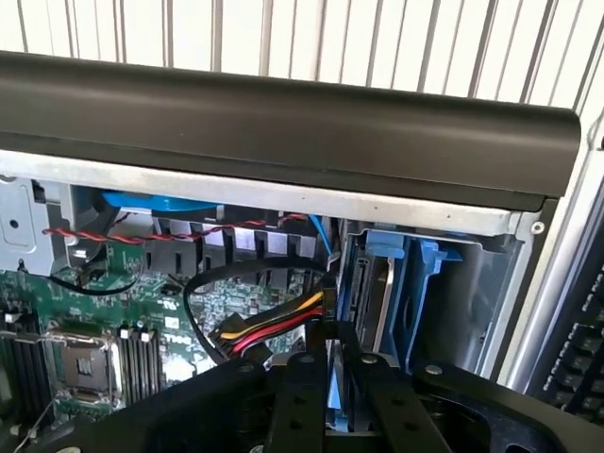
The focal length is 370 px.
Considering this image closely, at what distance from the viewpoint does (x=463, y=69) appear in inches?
11.16

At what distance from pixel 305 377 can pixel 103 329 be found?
344 millimetres

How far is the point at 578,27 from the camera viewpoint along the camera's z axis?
10.46 inches

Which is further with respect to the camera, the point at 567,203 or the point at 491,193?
the point at 567,203

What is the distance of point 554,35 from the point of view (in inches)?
10.59

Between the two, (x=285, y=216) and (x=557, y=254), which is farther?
(x=557, y=254)

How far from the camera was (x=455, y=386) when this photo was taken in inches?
3.67

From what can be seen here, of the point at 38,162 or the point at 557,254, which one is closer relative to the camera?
the point at 38,162

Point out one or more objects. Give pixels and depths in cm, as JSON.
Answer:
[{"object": "disk", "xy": [370, 300], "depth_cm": 17.9}]

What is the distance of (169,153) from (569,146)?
148 millimetres

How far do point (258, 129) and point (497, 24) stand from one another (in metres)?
0.238

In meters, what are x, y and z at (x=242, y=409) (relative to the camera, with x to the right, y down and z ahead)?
(-0.016, 0.046, 0.096)

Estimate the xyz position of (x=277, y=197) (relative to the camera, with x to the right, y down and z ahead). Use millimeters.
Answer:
(-9, -13, 148)

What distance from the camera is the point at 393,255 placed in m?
0.161

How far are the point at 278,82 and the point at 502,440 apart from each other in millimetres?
130

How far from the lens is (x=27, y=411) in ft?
1.345

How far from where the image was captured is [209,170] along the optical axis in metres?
0.147

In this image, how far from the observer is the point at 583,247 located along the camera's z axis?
31.7cm
